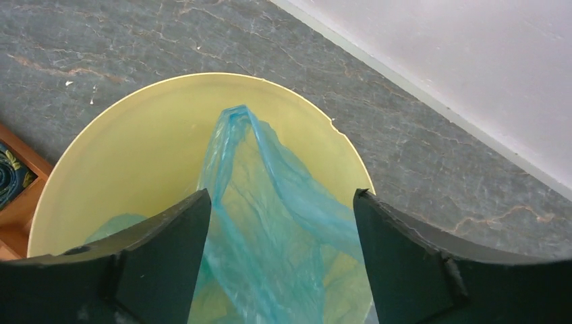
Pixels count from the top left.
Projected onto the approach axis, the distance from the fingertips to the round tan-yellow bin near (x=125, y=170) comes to six centimetres.
